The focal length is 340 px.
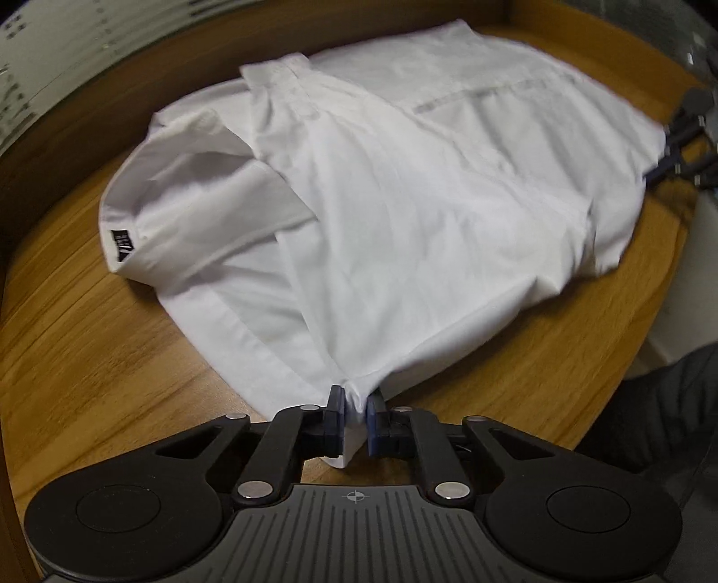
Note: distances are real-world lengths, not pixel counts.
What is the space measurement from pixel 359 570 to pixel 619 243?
1.138 feet

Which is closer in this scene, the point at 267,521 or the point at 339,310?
the point at 267,521

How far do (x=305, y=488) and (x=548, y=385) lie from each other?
20.3 cm

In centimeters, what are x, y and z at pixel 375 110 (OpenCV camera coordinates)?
(1.9, -21.7, 32.1)

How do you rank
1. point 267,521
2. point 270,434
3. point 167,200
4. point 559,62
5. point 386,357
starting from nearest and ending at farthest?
point 267,521, point 270,434, point 386,357, point 167,200, point 559,62

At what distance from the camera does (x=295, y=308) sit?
220 mm

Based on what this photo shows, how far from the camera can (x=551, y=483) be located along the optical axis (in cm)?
5.7

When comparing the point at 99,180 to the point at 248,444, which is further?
the point at 99,180

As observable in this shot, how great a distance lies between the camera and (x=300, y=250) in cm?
23.8

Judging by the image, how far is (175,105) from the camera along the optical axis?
13.59 inches

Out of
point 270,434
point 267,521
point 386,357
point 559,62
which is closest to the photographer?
point 267,521

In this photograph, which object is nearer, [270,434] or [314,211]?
[270,434]

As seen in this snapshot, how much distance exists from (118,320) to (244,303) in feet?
0.41

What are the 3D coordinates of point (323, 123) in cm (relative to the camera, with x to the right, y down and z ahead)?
(-3.8, -20.4, 32.5)

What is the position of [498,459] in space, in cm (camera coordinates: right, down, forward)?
(3.4, 3.6, 7.0)

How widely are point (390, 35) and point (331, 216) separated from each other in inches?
20.24

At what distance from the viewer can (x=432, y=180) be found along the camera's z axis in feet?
0.89

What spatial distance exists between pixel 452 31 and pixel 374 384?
69.7 cm

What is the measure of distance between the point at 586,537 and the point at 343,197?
268mm

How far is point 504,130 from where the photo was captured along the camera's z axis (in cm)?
31.7

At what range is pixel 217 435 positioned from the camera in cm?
8.4

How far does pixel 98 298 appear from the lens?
247 millimetres

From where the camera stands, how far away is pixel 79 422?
0.629ft
